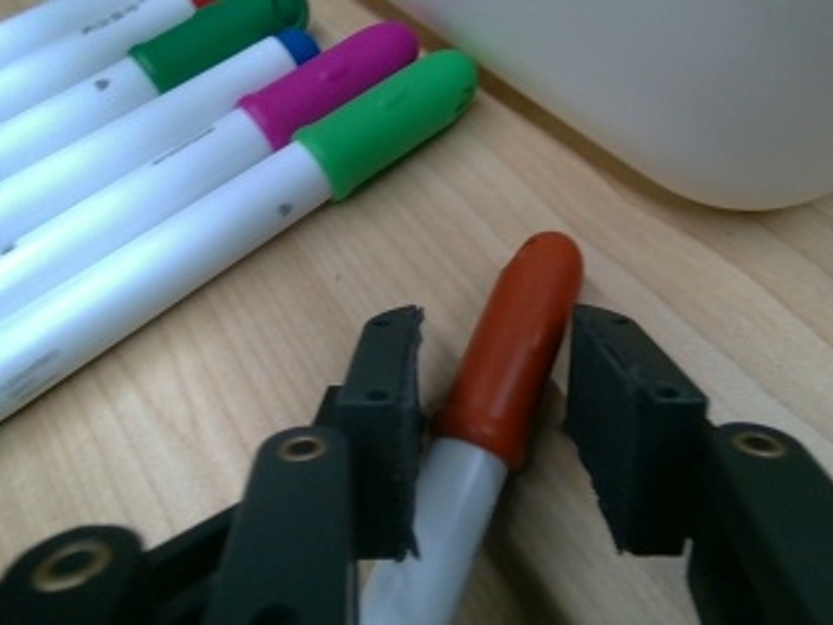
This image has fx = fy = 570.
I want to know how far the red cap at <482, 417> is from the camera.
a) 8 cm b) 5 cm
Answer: a)
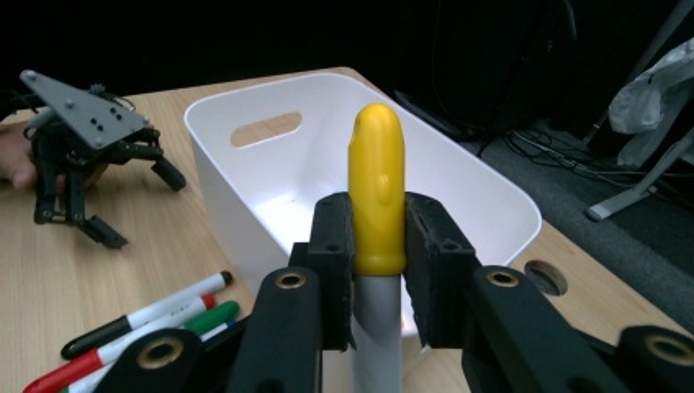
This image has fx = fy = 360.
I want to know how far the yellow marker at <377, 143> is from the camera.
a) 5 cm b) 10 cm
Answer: b)
